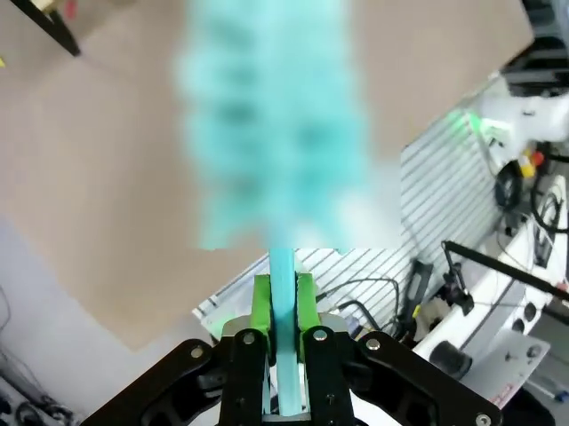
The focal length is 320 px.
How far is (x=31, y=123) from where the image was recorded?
31.8 centimetres

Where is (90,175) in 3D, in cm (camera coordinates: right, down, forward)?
(-25.7, -5.6, 36.7)

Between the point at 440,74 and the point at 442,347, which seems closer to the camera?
the point at 440,74

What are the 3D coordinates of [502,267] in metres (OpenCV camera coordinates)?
(0.421, 0.097, 0.524)

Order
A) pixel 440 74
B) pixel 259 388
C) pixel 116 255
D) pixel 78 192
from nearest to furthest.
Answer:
pixel 259 388 < pixel 78 192 < pixel 116 255 < pixel 440 74

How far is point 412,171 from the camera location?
72.0cm

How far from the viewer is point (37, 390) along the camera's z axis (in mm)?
1222

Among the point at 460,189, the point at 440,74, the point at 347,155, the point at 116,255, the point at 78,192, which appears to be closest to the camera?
the point at 347,155

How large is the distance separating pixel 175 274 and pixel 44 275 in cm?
117.2

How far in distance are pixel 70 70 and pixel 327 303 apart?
630 millimetres

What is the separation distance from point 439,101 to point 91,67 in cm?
57.6

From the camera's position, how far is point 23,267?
1.097m

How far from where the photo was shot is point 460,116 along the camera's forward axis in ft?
2.417

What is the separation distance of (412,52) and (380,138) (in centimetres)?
17.6

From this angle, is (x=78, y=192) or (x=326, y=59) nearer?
(x=326, y=59)

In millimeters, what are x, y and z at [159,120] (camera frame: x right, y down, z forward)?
(-164, -127, 384)

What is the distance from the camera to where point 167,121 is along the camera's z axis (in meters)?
0.388

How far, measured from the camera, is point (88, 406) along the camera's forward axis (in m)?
1.352

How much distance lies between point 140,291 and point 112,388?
143.9cm

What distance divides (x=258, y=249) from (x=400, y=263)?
1.466ft

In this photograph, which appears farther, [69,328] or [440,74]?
[69,328]

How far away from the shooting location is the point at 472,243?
0.868m

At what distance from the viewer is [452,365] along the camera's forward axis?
2.328ft
